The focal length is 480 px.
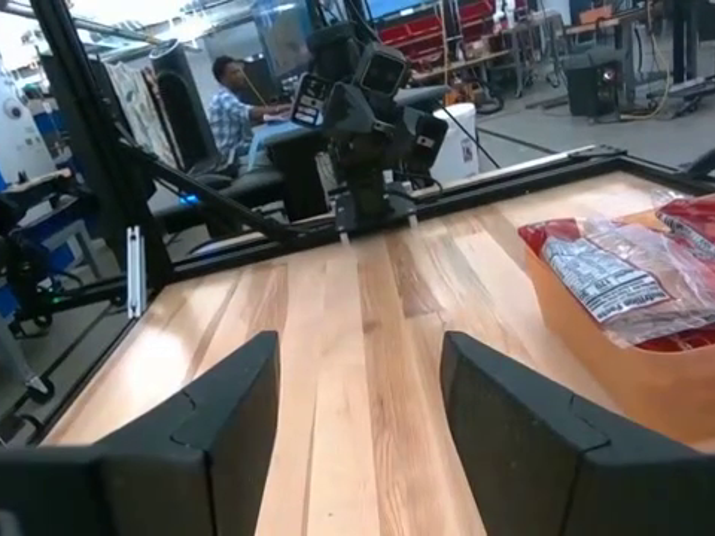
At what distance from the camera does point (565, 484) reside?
0.209 feet

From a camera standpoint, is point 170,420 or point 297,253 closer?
point 170,420

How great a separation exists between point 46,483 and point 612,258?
36.7 centimetres

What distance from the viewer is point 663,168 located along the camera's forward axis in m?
0.676

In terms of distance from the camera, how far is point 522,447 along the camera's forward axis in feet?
0.240

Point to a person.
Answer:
(230, 93)

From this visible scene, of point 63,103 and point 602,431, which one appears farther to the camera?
point 63,103

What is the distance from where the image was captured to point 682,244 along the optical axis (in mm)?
351

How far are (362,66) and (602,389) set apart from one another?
417 millimetres

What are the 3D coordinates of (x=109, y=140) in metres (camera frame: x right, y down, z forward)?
(-0.357, -0.183, 0.659)

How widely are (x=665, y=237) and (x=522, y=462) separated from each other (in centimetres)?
35.0

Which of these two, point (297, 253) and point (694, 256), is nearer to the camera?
point (694, 256)

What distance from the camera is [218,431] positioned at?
6.1 cm

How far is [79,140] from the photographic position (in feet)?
2.116

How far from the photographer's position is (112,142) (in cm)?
66.3

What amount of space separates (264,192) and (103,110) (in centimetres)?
59.9

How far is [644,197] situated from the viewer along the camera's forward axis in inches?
24.67

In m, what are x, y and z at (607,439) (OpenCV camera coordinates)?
(0.031, 0.022, 0.064)
